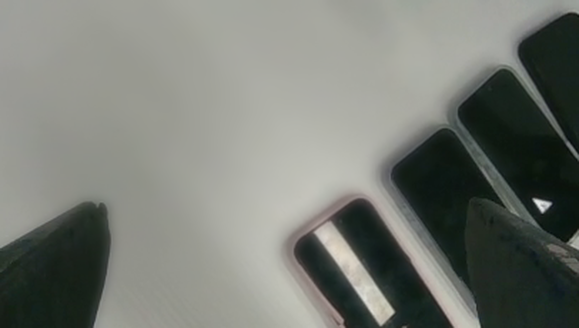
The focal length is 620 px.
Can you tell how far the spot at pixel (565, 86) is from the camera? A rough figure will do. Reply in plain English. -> It's 525 mm away.
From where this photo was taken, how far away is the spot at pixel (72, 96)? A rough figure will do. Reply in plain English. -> The camera is 414 mm from the spot at pixel (72, 96).
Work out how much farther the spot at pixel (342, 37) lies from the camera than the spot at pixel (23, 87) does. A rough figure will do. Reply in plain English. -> Approximately 72 mm.
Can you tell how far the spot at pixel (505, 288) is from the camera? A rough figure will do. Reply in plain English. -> Its depth is about 120 mm.
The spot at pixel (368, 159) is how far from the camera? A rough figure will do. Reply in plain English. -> Around 471 mm.
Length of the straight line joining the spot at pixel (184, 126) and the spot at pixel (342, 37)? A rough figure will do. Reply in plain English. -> roughly 143 mm
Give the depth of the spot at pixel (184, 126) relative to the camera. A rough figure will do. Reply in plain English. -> Roughly 434 mm.
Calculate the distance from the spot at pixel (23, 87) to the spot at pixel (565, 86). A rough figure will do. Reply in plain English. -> approx 431 mm
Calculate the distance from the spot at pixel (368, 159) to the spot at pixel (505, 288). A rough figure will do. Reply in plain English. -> About 352 mm apart.
